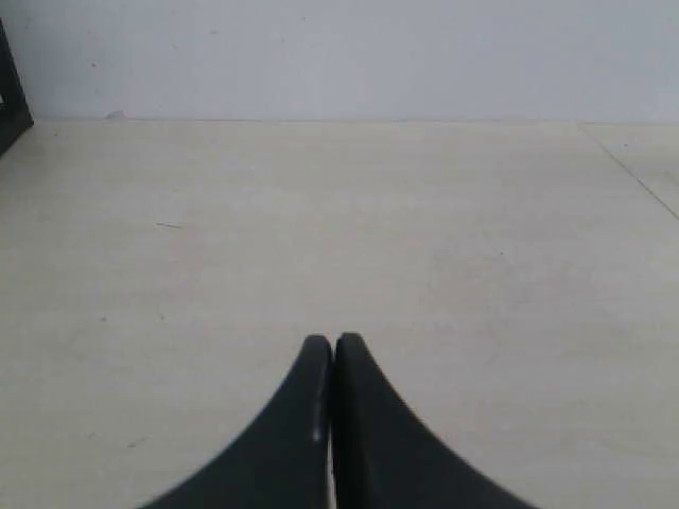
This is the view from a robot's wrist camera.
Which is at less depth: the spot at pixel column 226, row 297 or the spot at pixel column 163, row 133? the spot at pixel column 226, row 297
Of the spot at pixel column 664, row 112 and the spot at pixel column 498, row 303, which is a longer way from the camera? the spot at pixel column 664, row 112
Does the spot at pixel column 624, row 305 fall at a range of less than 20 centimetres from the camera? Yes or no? no
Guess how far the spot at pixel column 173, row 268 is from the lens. 42 centimetres
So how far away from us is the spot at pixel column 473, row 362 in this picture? 35 centimetres
